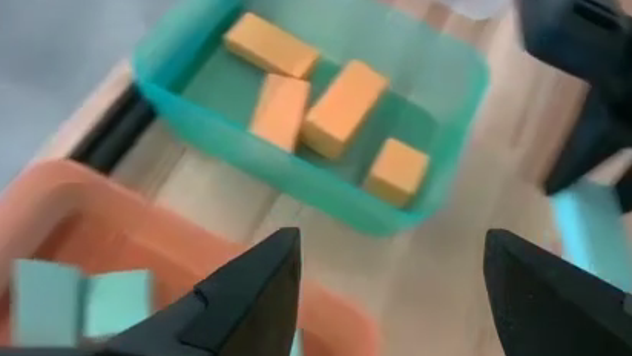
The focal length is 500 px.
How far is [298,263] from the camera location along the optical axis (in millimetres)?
99

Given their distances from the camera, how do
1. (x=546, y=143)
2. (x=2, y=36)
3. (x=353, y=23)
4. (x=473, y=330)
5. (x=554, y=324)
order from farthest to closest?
(x=2, y=36) → (x=546, y=143) → (x=353, y=23) → (x=473, y=330) → (x=554, y=324)

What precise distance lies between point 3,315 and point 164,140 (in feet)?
0.421

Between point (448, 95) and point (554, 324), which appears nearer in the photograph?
point (554, 324)

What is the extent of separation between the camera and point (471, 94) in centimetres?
31.0

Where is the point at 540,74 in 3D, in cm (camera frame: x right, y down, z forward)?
(18.3, -8.4, 38.8)

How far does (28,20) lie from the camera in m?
1.367

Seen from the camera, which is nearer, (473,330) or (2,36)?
(473,330)

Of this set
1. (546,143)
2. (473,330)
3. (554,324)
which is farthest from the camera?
(546,143)

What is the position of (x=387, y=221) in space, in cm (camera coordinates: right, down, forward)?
(4.1, 2.5, 28.0)

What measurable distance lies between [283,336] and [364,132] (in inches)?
10.49

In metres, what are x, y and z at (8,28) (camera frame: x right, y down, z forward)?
(-0.802, -0.393, 1.351)

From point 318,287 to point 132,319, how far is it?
93mm

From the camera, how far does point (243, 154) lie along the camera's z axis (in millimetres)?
294

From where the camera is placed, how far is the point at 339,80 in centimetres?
32.5

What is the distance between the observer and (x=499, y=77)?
0.382 meters

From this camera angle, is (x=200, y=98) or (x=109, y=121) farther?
(x=200, y=98)

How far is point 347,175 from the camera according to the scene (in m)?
0.329

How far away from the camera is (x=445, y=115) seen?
1.168ft

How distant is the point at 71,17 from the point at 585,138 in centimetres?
145.4

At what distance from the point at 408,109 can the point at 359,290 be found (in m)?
0.138

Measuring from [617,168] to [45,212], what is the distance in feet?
1.244

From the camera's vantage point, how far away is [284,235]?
10.0cm
